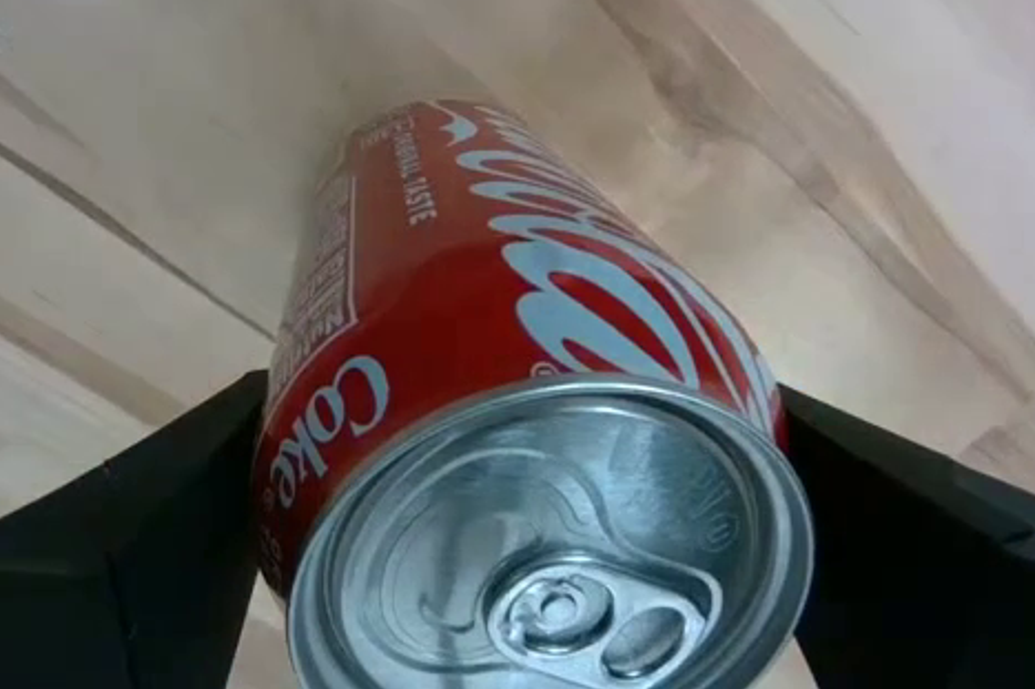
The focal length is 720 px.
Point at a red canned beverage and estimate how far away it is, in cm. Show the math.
Location: (537, 521)
Edges: (268, 397), (776, 394)
Size in pixels = sqrt((776 - 268)^2 + (397 - 394)^2) = 508 px
Actual size ≈ 5.7 cm
Depth = focal length * actual size / size in pixels = 720 * 5.7 / 508 = 8.1 cm
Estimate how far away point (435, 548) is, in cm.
7.4
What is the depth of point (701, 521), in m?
0.076
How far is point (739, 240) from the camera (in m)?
0.193
